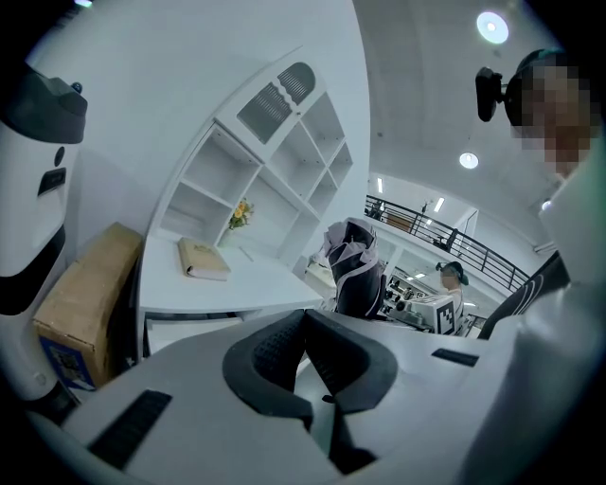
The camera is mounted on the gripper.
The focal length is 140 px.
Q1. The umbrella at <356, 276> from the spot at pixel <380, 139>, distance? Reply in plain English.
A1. About 19.8 feet.

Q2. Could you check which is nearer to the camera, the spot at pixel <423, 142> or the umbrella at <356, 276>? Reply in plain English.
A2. It looks like the umbrella at <356, 276> is nearer.

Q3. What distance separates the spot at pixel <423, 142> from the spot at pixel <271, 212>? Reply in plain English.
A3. Close to 18.1 feet.

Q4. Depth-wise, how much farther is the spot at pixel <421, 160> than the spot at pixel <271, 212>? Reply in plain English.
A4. 8.3 feet, approximately.

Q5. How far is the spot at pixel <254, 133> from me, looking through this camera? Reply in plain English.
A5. 1.7 feet.

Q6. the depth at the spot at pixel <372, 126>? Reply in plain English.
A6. I'd estimate 12.7 feet.

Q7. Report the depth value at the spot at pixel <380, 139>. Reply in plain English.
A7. Roughly 13.6 feet from the viewpoint.

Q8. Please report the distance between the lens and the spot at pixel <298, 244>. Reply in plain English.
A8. Around 4.3 feet.

